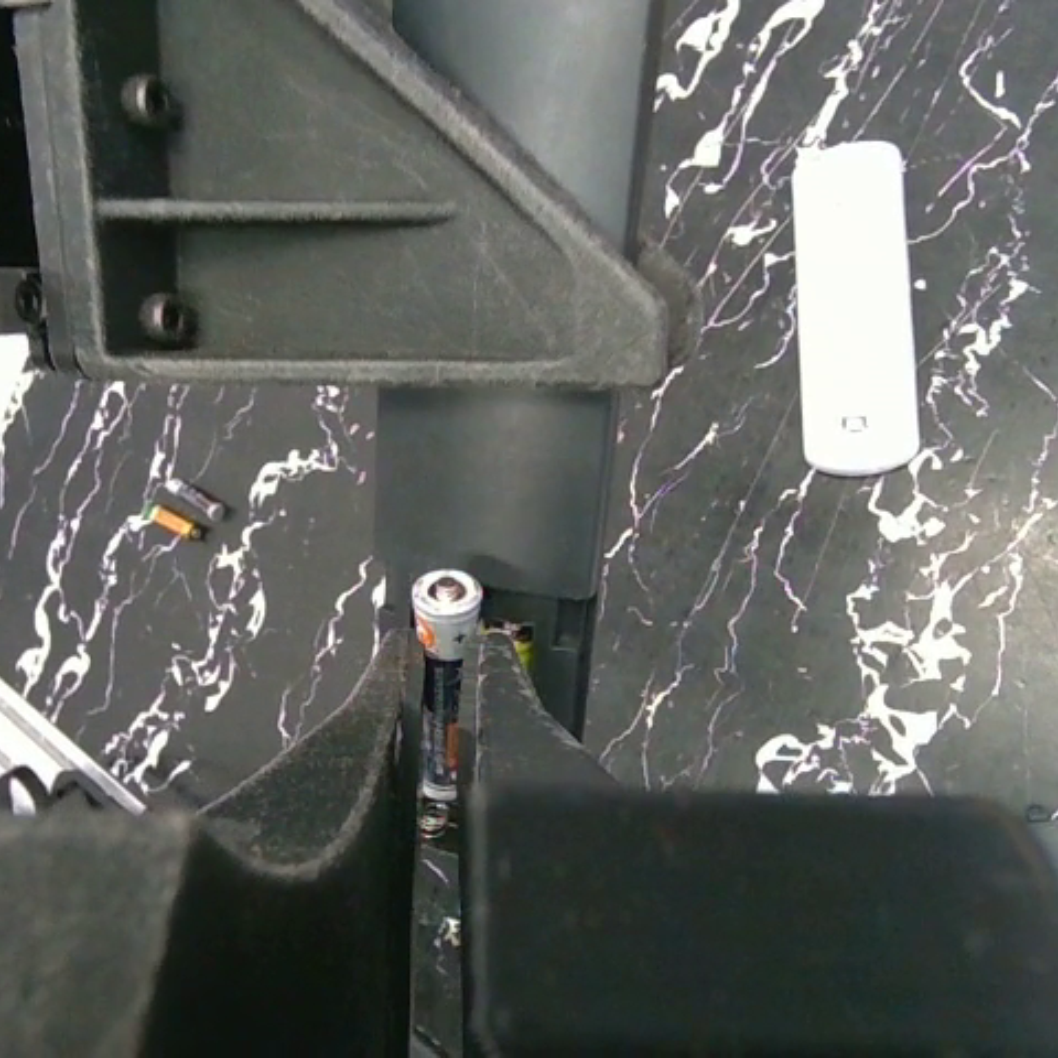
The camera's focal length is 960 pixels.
Input: I'm trying to figure out if the dark remote or the slim white bar is closer to the camera. Which?
1: the slim white bar
2: the dark remote
Output: 2: the dark remote
Input: Tell me if the slim white bar is wider than 2 centimeters.
1: No
2: Yes
Output: 2: Yes
Input: What's the physical length of the slim white bar?
1: 32 centimeters
2: 69 centimeters
3: 14 centimeters
Output: 3: 14 centimeters
Input: In the actual world, the slim white bar at (858, 309) is how far from the dark remote at (490, 497)?
1: 31 centimeters
2: 227 centimeters
3: 60 centimeters
4: 117 centimeters
Output: 1: 31 centimeters
